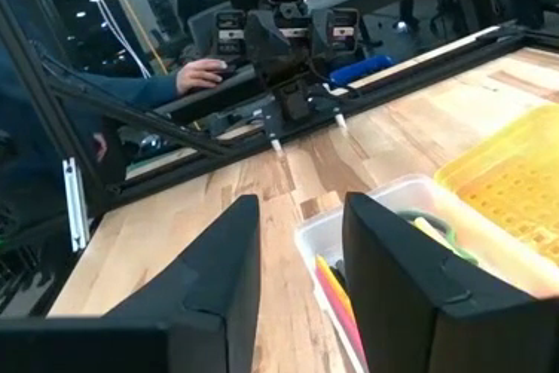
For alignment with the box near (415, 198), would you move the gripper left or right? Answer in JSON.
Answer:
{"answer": "right"}
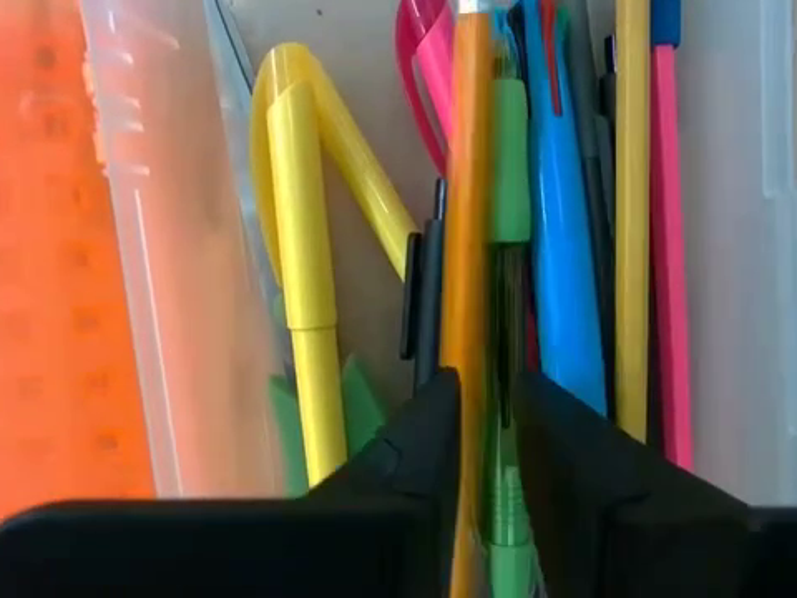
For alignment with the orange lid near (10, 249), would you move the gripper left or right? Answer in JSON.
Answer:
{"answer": "left"}
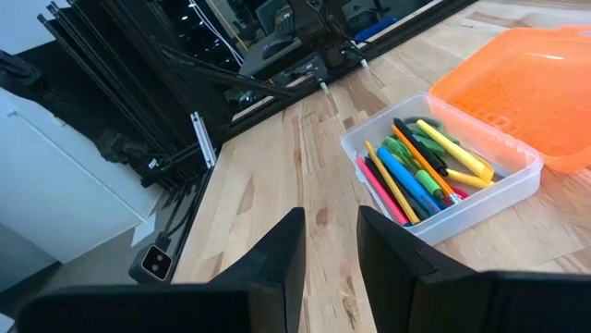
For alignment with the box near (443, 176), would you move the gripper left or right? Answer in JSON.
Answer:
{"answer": "right"}
